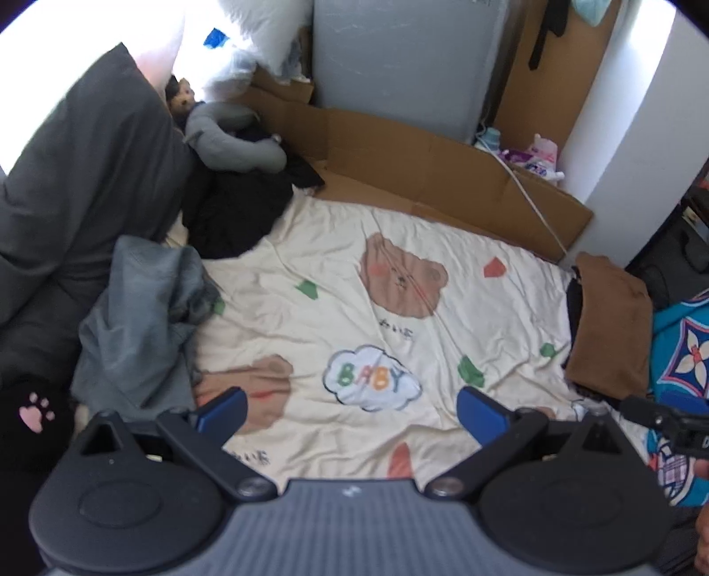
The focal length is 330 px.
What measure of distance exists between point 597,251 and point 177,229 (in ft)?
3.55

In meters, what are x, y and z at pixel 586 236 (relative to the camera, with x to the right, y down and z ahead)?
(0.612, -0.192, 0.691)

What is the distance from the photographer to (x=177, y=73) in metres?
0.57

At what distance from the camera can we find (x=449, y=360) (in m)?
0.57

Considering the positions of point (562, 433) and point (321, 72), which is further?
point (321, 72)

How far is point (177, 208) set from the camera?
0.65 m

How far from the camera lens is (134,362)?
0.44 meters

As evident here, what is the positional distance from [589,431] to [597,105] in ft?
3.31

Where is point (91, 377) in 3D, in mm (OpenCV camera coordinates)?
(-502, 129, 456)

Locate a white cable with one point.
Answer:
[530, 200]

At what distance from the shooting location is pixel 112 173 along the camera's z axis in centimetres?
47.8

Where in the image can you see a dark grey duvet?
(79, 186)

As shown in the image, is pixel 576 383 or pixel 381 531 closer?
pixel 381 531

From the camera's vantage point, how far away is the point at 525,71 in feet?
2.14

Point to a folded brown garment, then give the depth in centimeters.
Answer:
[611, 327], 52.8 centimeters

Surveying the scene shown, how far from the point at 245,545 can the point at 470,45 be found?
0.78 m

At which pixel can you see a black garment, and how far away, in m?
[238, 212], 0.664 m

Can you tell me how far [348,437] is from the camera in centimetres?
49.7

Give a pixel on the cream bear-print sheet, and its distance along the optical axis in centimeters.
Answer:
(354, 310), 61.2 centimeters

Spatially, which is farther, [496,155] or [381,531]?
[496,155]

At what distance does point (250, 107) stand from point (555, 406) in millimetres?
1029

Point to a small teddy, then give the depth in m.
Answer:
[181,96], 0.580 m

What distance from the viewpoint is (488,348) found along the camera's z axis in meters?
0.59
